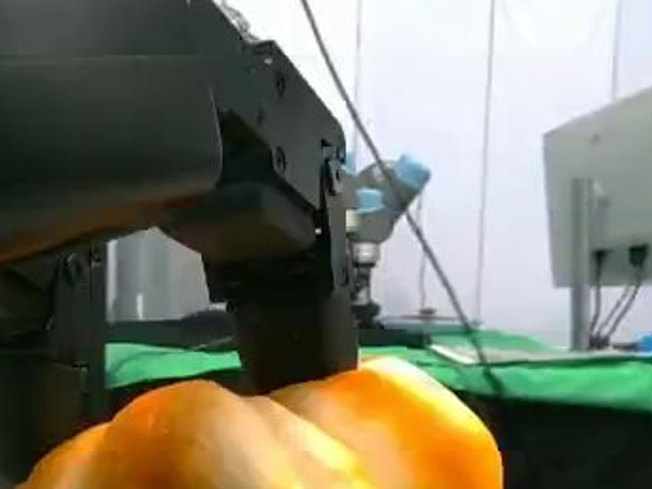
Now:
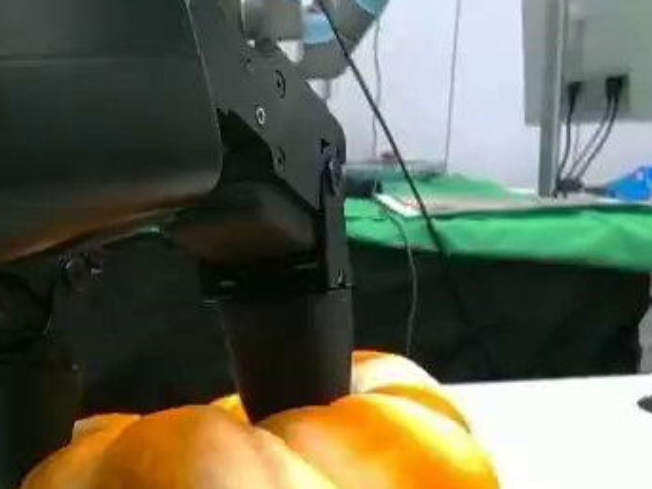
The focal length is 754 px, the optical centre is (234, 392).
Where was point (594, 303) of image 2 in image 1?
[642, 446]
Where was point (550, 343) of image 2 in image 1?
[603, 483]
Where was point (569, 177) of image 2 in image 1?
[599, 336]
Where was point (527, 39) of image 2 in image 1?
[553, 212]
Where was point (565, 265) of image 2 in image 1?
[613, 410]
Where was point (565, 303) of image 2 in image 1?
[615, 445]
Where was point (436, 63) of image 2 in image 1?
[465, 231]
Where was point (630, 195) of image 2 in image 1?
out of view
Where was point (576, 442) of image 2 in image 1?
out of view
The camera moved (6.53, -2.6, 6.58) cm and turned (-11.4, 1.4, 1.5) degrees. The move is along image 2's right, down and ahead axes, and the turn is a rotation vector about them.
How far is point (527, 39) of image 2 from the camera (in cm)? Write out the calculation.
Same point in image 1: (553, 212)
Lens distortion: too large to triangulate
Estimated depth ≈ 151.7 cm
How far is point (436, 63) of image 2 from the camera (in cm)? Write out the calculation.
Same point in image 1: (465, 231)
Lens distortion: small
Without the rotation = (465, 231) rotated by (11.4, -1.4, -1.5) degrees = (453, 60)
Shift in x = 453 - 436 = 17 px
Pixels from centre = 453 - 234 = 219 px
Depth = (focal length * move right - pixels from centre * move ahead) / shift = (754 * 6.53 - 219 * 6.58) / 17 = (4923.62 - 1441.02) / 17 = 3482.6 / 17 = 204.9 cm
